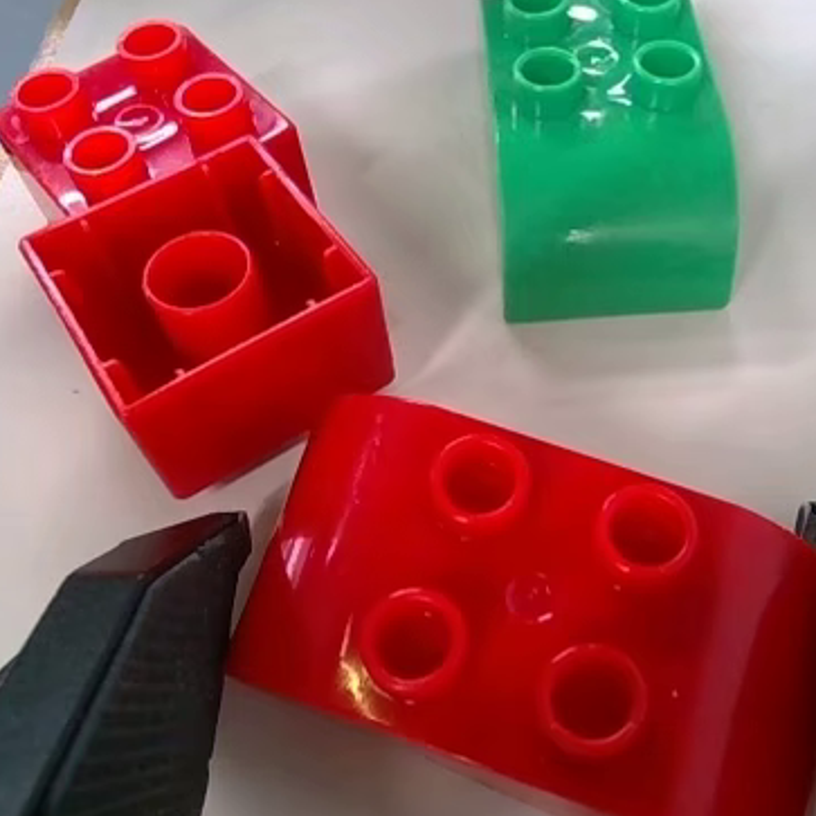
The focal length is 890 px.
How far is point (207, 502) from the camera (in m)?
0.107
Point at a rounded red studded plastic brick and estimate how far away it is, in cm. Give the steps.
Pixel: (542, 637)
Opposite edges: (509, 778), (635, 472)
Apparent size = sqrt((635 - 509)^2 + (778 - 472)^2) = 331 px
Physical size: about 2.9 cm
Depth = focal length * physical size / apparent size = 890 * 2.9 / 331 = 7.8 cm
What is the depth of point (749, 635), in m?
0.081
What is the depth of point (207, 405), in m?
0.097
